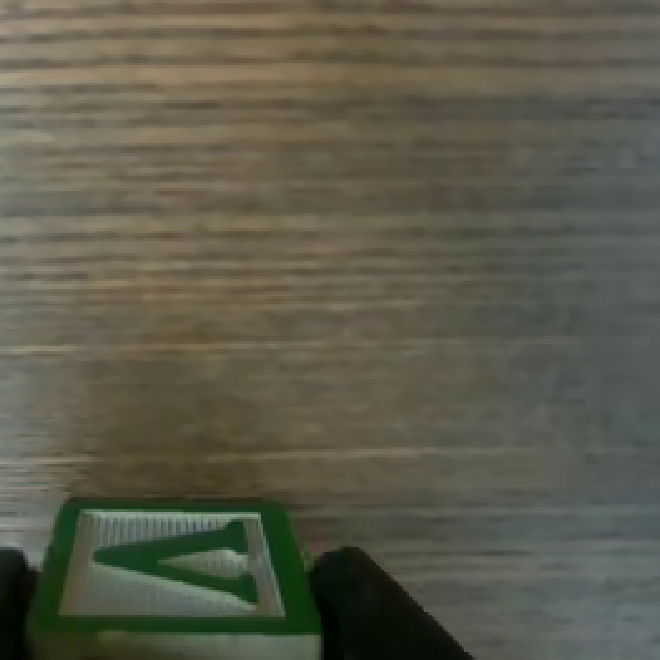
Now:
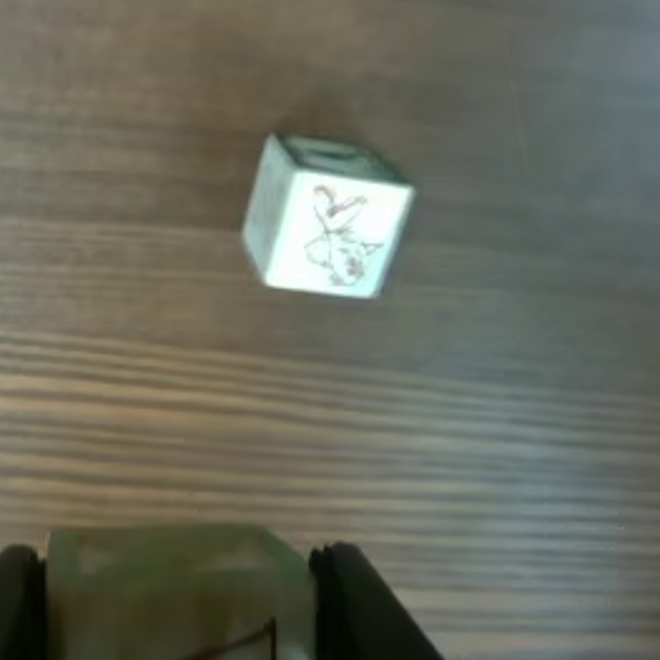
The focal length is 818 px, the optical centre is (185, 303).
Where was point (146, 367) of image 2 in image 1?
out of view
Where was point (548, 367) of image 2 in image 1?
out of view
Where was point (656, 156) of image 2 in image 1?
out of view
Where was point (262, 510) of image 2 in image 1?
out of view
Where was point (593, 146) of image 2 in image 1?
out of view
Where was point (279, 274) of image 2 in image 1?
out of view
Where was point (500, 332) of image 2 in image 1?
out of view
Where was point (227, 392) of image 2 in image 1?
out of view
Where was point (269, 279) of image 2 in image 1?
out of view
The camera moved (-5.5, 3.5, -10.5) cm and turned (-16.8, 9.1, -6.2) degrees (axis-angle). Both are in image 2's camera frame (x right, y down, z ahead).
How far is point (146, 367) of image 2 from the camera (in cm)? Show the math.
Same point in image 1: out of view, so can't triangulate
Estimated depth ≈ 24.2 cm
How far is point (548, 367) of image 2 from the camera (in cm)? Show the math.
Same point in image 1: out of view, so can't triangulate
Estimated depth ≈ 26.0 cm
